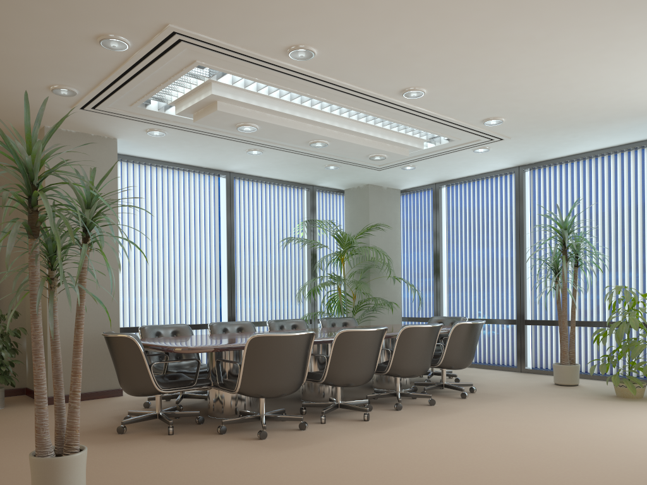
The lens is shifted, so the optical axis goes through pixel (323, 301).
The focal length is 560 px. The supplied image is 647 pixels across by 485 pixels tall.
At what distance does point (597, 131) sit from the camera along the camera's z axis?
6.52 meters

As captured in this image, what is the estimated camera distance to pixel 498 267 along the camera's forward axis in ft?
28.3

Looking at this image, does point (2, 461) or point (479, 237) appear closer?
point (2, 461)

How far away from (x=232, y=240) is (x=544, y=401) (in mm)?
4858

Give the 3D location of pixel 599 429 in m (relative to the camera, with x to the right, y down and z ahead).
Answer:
(2.32, 1.07, 4.67)

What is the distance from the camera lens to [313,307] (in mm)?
9389

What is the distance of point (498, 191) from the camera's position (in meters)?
8.58

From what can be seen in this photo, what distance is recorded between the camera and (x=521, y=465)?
3.70 m

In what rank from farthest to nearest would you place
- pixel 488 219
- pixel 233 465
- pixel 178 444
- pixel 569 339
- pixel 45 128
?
pixel 488 219 → pixel 569 339 → pixel 45 128 → pixel 178 444 → pixel 233 465

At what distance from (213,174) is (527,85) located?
4.70m

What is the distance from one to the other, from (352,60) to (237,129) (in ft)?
5.08

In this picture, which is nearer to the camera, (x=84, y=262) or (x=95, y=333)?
(x=84, y=262)

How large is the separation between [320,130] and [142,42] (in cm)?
220

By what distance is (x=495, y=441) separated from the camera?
4304 mm

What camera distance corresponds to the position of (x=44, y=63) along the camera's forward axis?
4.48 meters

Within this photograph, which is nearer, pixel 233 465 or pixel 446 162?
pixel 233 465

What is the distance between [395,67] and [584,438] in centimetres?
336

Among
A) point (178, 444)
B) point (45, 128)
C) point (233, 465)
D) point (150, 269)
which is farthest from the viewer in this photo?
point (150, 269)

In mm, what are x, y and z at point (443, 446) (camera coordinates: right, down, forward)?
(902, 1088, 4177)

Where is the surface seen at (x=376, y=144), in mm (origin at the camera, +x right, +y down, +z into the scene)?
(619, -1828, 6464)

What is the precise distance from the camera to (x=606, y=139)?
6.87 metres

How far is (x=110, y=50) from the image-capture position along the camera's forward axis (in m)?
4.21

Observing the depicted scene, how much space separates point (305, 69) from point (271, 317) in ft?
16.2
